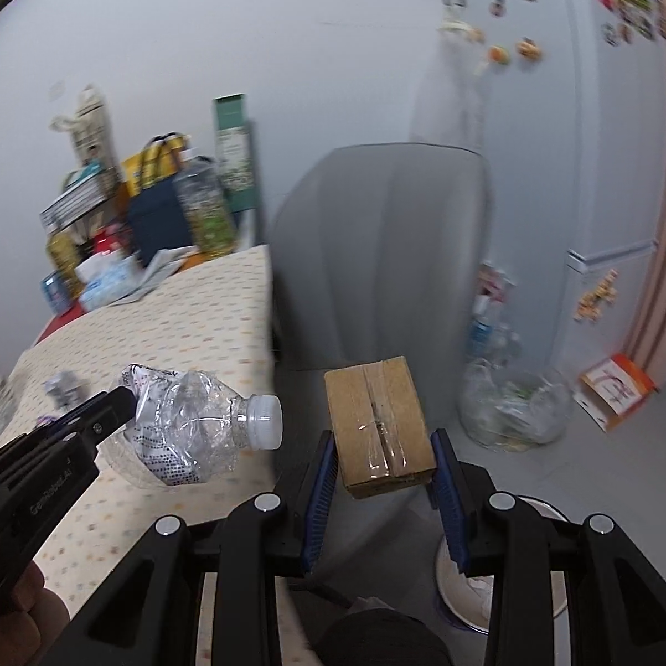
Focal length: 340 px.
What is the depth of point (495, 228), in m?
1.046
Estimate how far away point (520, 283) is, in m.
1.030
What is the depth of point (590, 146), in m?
0.556
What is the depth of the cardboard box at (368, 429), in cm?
11.7
